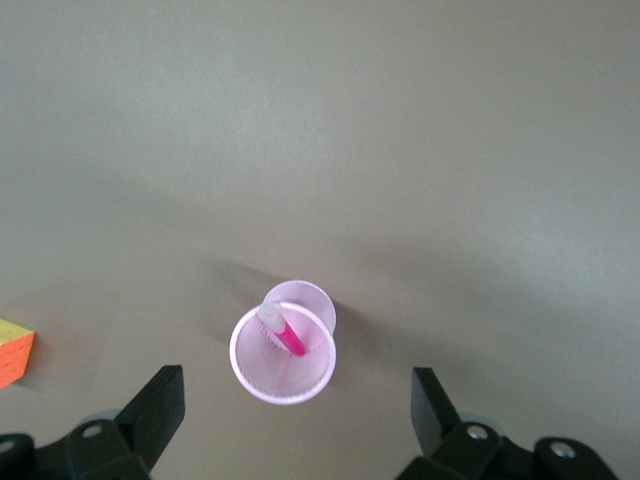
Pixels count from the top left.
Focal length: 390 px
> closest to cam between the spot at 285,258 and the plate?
No plate in this image.
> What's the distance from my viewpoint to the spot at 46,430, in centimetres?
Around 45.8 cm.
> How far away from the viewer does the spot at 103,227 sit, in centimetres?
Around 42.0 cm.
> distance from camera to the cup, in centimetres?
Around 35.5 cm.
